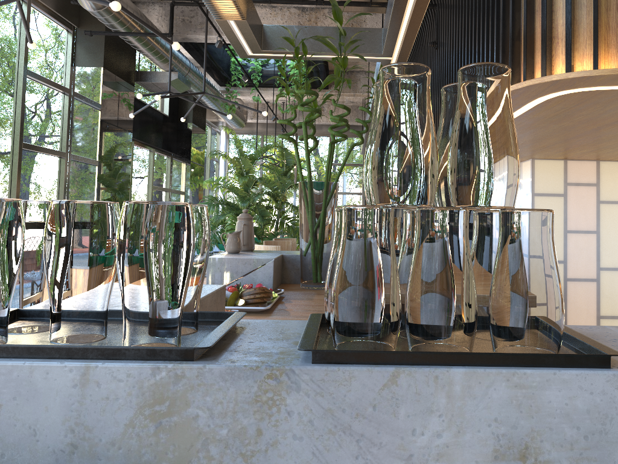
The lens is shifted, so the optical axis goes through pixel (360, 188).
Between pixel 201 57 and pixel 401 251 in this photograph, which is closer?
pixel 401 251

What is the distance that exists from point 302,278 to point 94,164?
5320 millimetres

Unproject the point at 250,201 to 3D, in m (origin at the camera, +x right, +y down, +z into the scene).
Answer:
(-2.20, 0.25, 10.73)

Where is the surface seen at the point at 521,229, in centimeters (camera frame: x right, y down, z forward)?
(23, 6, 75)

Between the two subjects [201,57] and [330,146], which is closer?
[330,146]

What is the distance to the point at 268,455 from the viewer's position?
0.68m

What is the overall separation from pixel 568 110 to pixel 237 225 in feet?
6.42

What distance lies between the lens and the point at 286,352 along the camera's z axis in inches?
29.8

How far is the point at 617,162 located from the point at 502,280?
5.12 metres

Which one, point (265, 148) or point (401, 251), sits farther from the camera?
point (265, 148)

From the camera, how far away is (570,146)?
4.39 m

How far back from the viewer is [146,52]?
23.0 feet

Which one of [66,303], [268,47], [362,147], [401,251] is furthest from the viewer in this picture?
[362,147]

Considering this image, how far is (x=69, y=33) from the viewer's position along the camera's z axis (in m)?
6.86

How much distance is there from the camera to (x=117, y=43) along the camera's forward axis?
7.31 meters

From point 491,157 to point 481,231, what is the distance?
176 mm

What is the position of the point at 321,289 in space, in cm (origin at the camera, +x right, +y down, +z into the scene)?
(-18, 48, 258)

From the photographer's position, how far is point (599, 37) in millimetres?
2381

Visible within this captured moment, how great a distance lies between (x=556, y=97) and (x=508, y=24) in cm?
45

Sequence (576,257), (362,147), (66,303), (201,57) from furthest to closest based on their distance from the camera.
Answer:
(201,57)
(362,147)
(576,257)
(66,303)

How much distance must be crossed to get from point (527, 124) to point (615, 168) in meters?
2.34

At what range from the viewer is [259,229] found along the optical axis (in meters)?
11.2

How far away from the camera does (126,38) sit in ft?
21.2
